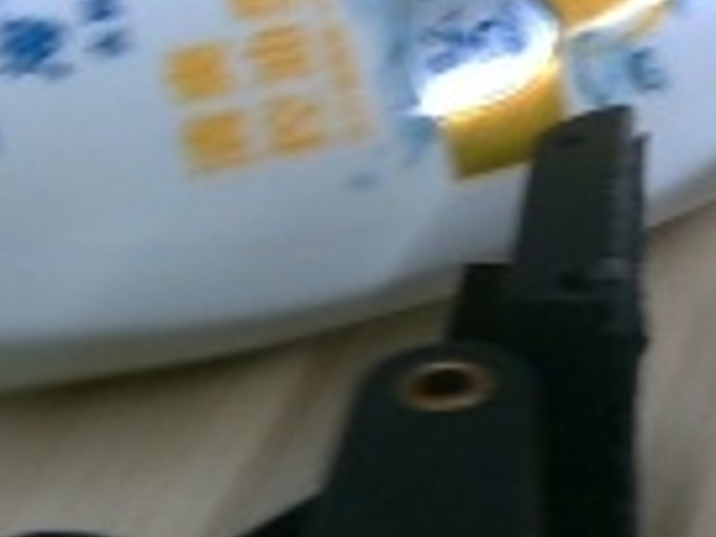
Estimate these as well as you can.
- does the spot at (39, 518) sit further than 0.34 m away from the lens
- no
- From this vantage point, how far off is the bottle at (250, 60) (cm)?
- The depth is 11.9 cm.
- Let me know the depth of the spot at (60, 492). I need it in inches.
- 5.4 in from the camera.
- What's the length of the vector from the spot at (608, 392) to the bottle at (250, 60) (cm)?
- Just about 5.9 cm.
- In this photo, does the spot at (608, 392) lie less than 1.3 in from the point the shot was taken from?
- no
